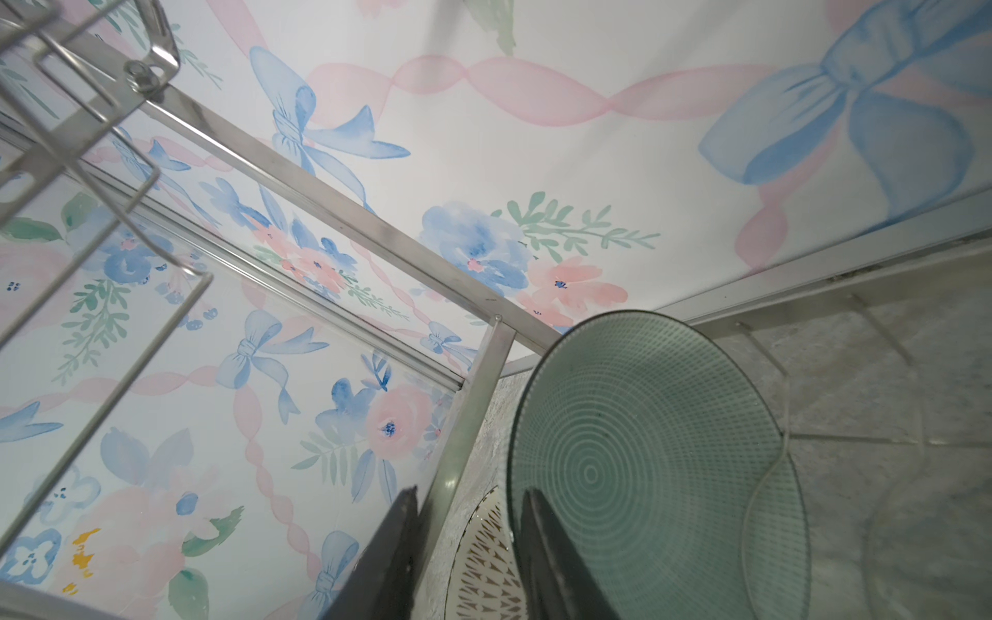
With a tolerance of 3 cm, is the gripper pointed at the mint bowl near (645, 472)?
nope
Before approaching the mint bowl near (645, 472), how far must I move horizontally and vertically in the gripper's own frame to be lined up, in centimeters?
right 7.2, down 2.9
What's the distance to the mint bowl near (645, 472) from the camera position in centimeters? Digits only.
13.9
